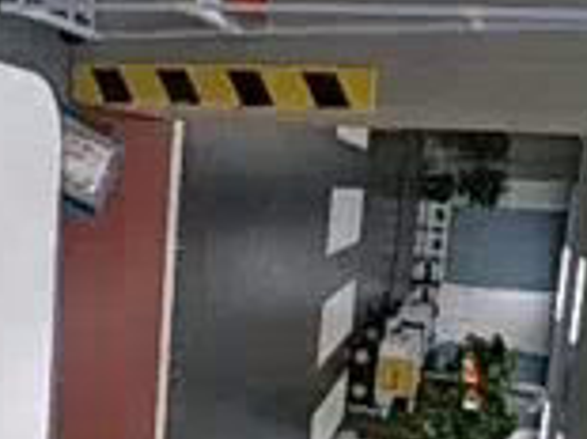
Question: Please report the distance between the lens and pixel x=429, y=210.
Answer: 13.69 m

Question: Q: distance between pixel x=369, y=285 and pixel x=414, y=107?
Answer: 8.04 m

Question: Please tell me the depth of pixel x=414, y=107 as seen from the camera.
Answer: 2.04 m

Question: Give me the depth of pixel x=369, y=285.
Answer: 9.99 m

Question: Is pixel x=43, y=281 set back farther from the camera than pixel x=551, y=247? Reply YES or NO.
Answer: NO

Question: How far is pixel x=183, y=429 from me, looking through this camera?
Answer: 3.46 m

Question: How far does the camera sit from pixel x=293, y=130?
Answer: 5.16 m

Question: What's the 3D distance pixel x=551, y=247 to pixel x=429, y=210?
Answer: 1.87 m

